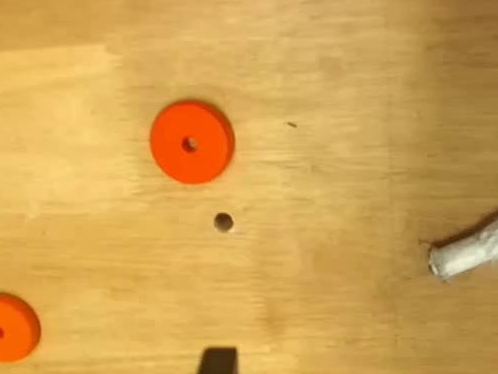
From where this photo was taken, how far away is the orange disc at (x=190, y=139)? 333 mm
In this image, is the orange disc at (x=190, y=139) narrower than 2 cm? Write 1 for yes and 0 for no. 0
